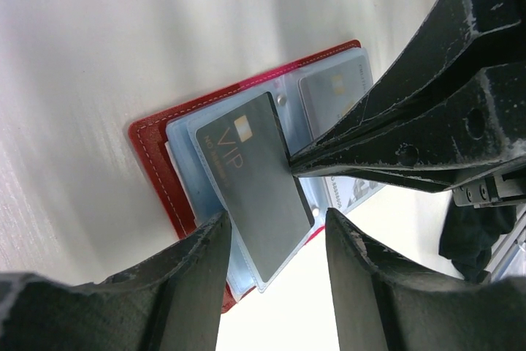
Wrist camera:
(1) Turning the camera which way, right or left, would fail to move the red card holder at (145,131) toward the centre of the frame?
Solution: right
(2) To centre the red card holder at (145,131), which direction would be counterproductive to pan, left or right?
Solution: right
